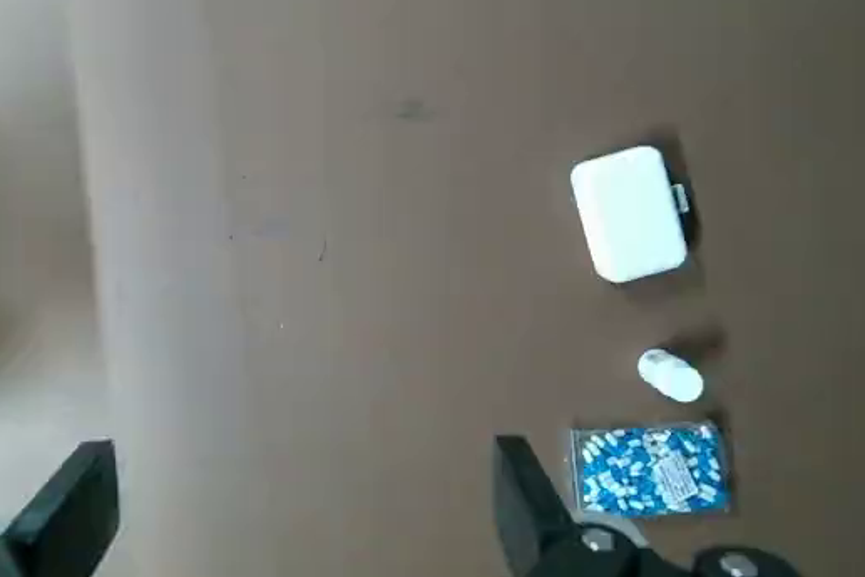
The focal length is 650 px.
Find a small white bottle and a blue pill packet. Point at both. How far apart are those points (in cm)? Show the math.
Small white bottle: at (661, 368), depth ~ 54.8 cm
Blue pill packet: at (650, 472), depth ~ 57.6 cm
Offset across the image ~ 10.0 cm
Depth offset = 57.6 - 54.8 = 2.8 cm
Total distance = sqrt(offset across the image**2 + depth offset**2) = sqrt(10.0**2 + 2.8**2) = 10.4 cm
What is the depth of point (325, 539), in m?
0.599
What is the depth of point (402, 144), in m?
0.586
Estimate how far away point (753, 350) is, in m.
0.580
